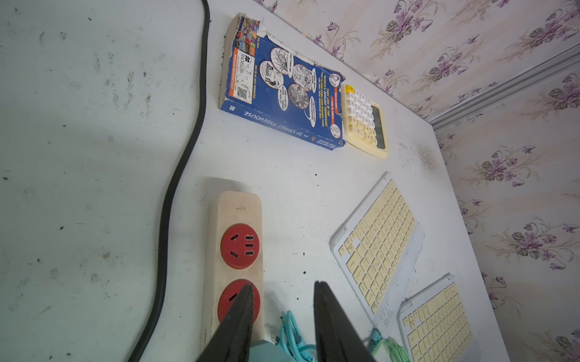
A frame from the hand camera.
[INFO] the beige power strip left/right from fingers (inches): left 1.7
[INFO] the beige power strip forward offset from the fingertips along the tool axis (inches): 2.4
